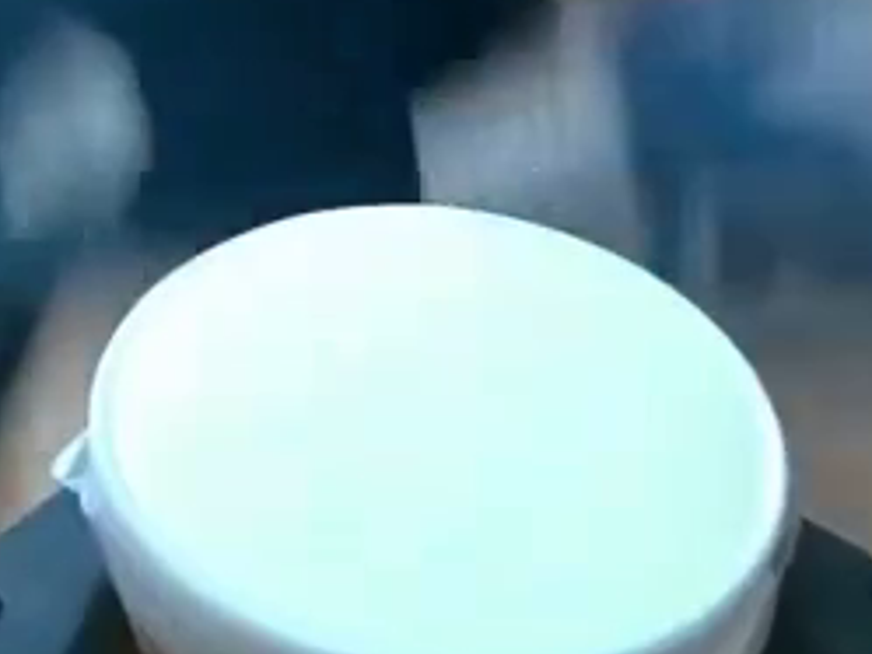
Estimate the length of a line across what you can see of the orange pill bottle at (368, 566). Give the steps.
Physical size ≈ 4.1 cm
Endpoints: (110, 566), (786, 566)
Apparent size = 786 - 110 = 676 px
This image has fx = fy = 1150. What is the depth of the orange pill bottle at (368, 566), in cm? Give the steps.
Distance from the camera = focal length * physical size / apparent size = 1150 * 4.1 / 676 = 7.0 cm
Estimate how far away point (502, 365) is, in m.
0.080
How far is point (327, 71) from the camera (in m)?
0.433
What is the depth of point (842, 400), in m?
0.349
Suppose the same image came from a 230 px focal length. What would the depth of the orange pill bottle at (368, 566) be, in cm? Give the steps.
Distance from the camera = focal length * physical size / apparent size = 230 * 4.1 / 676 = 1.4 cm
